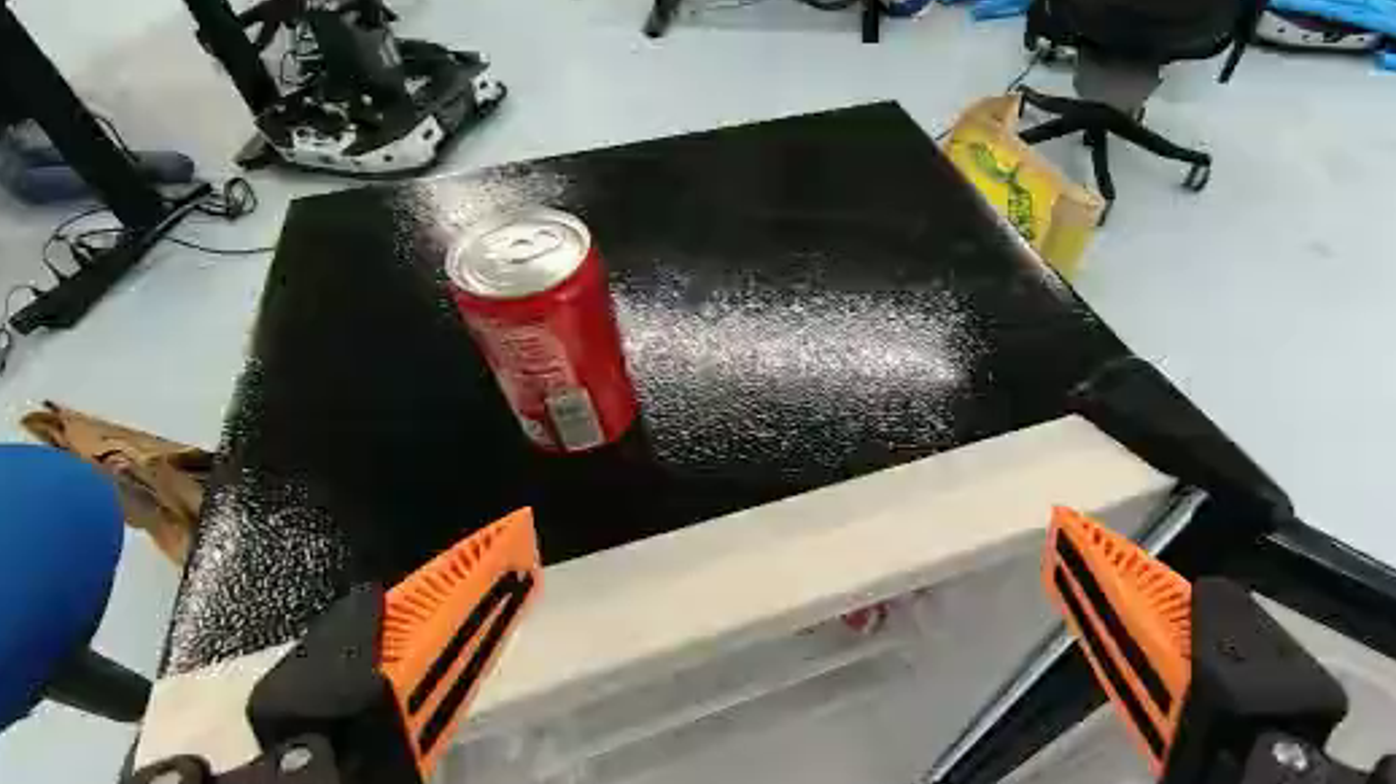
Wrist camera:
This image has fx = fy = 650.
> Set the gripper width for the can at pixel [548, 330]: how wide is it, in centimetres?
The can at pixel [548, 330]: about 5.5 centimetres.
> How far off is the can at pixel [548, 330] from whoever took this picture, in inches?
Maybe 9.7 inches.
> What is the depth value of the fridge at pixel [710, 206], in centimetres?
Maybe 44.5 centimetres.
